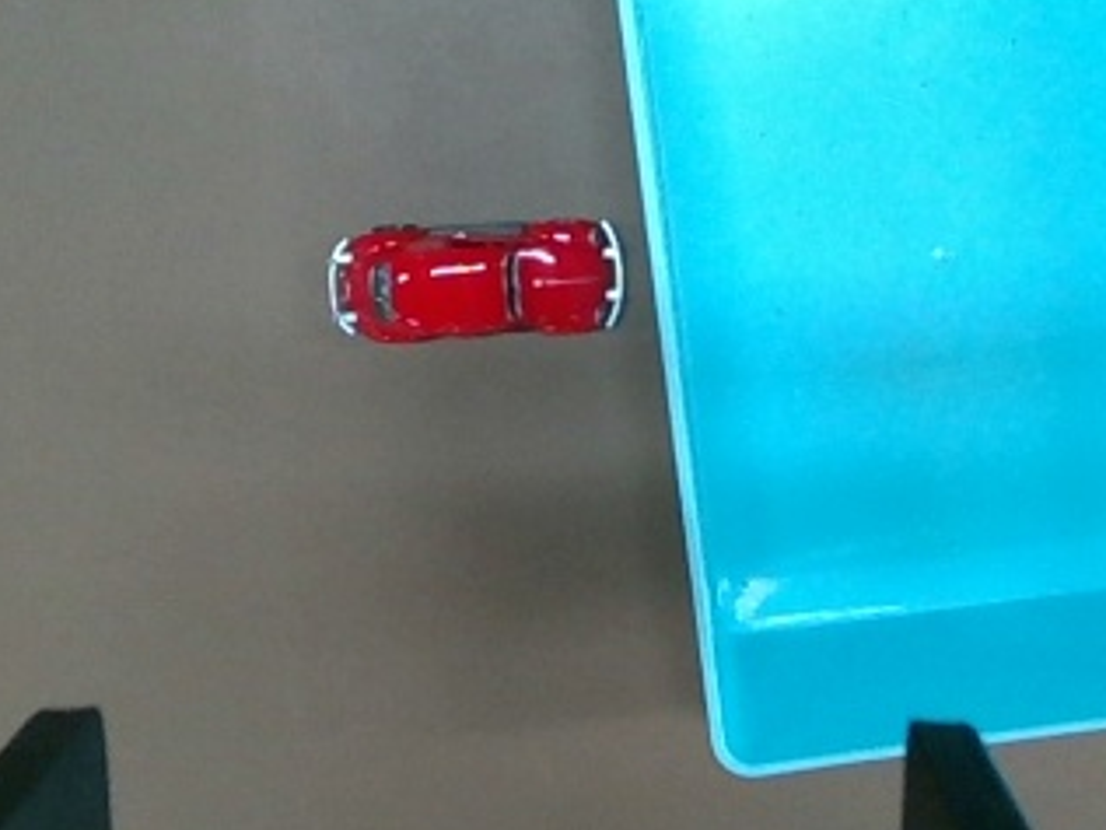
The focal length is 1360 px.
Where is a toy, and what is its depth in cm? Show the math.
Position in the image: (516, 274)
Edge pixels: (329, 286), (620, 274)
Size in pixels = √((620 − 329)² + (286 − 274)²) = 291 px
Real size ≈ 11.5 cm
Distance = focal length × real size / size in pixels = 1360 × 11.5 / 291 = 53.7 cm
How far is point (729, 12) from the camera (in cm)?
54.5
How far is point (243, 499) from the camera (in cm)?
57.0
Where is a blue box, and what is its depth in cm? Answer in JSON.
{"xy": [999, 99], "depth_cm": 54.9}
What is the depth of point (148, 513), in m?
0.570
